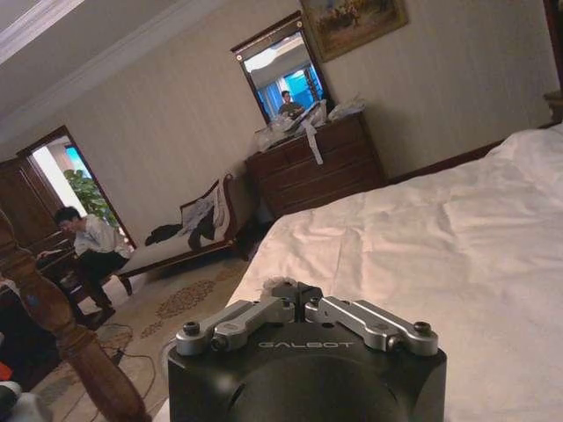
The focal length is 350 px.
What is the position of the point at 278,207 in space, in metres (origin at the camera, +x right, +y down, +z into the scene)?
(0.014, -0.068, 3.424)

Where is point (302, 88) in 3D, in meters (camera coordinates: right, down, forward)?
(0.250, -1.250, 3.414)

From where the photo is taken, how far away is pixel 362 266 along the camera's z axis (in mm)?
1062

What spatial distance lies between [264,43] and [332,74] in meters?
0.72

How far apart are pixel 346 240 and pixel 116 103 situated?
145.61 inches

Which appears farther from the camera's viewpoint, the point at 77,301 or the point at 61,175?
the point at 61,175

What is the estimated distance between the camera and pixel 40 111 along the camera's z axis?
4261mm

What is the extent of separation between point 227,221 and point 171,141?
1.34 meters

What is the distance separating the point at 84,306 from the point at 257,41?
350.8cm

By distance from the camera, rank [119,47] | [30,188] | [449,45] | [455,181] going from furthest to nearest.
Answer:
[30,188] → [119,47] → [449,45] → [455,181]

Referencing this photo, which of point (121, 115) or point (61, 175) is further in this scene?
point (61, 175)

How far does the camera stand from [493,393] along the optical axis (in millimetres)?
537

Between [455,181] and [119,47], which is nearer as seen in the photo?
[455,181]

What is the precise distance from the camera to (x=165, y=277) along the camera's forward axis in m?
4.04

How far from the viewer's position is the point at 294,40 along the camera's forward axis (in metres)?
3.27

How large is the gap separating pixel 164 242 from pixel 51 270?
1077mm

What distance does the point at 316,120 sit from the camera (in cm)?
310.4

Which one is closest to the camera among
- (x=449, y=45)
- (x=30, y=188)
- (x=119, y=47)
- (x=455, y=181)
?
(x=455, y=181)

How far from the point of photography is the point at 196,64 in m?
3.60

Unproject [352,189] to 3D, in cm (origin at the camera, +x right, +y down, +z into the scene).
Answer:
(69.3, -22.5, 317.0)

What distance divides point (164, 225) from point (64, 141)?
5.520ft

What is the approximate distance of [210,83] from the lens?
364.7cm

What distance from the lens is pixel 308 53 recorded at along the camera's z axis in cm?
327.8
